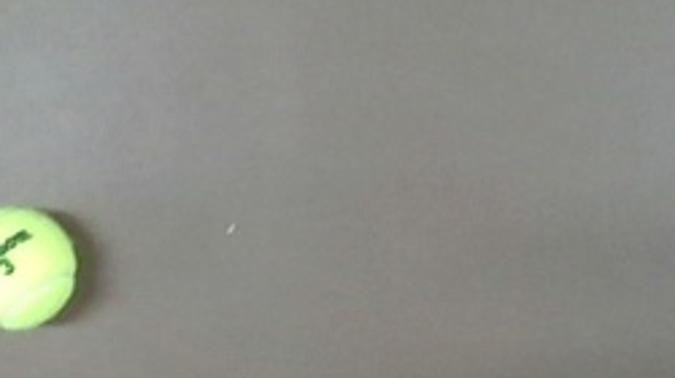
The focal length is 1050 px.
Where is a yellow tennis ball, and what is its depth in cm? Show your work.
Location: (12, 263)
Endpoints: (12, 209), (12, 328)
Size in the image = 328 - 209 = 119 px
True size ~ 6.6 cm
Depth = focal length * true size / size in the image = 1050 * 6.6 / 119 = 58.2 cm
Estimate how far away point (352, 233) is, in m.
0.606
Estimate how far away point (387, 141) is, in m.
0.600
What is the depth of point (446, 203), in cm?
60.0
